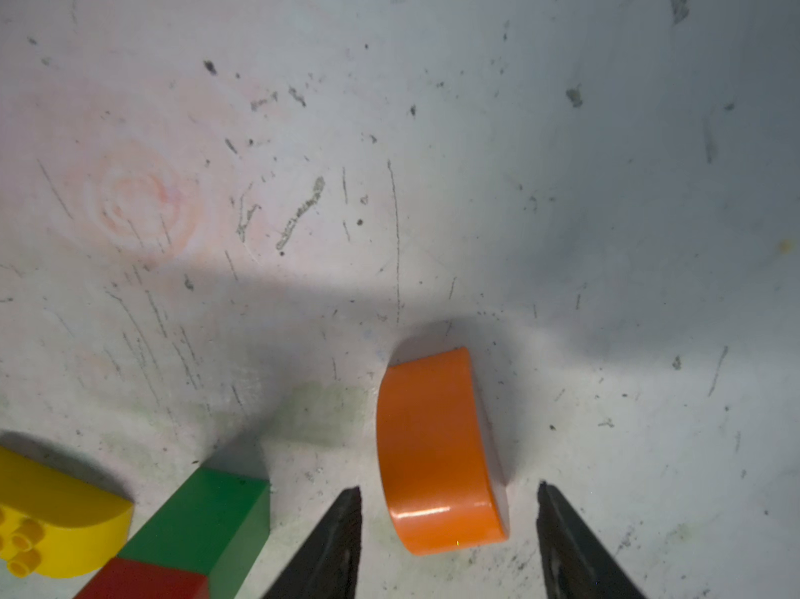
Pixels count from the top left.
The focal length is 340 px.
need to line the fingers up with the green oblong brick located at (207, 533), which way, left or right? left
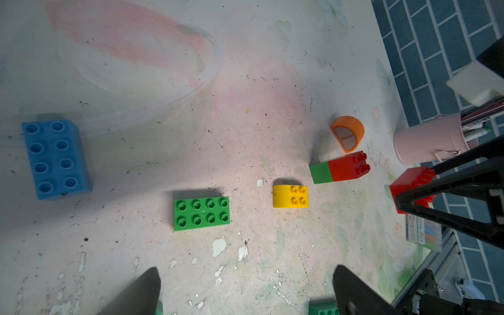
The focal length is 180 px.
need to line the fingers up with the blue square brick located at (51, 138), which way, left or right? left
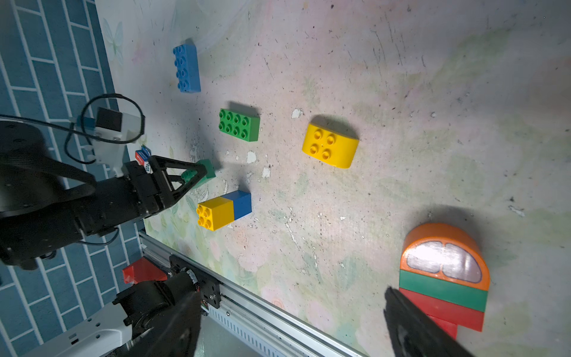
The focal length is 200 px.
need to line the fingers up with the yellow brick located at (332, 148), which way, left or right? right
